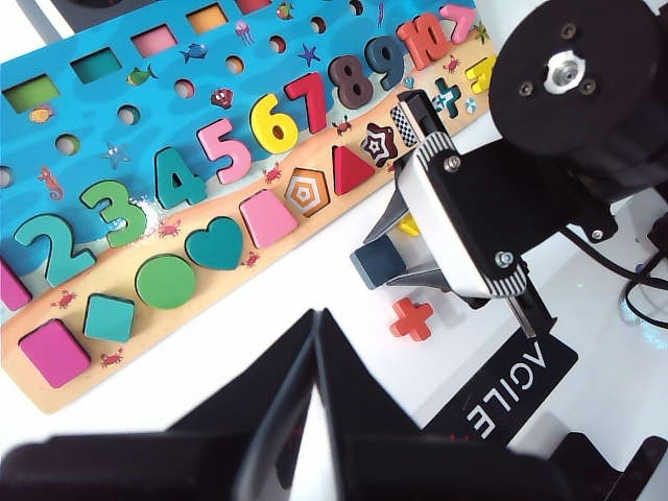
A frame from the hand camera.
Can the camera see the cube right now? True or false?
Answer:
True
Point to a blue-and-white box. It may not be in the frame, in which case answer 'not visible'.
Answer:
not visible
